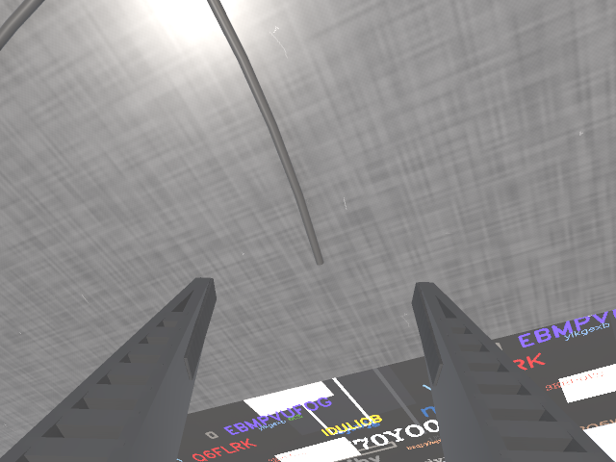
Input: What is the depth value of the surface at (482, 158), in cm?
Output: 18.7
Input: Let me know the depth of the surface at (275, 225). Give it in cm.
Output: 21.3
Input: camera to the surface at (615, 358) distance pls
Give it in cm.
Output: 26.3
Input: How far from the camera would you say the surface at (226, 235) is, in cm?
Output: 21.8
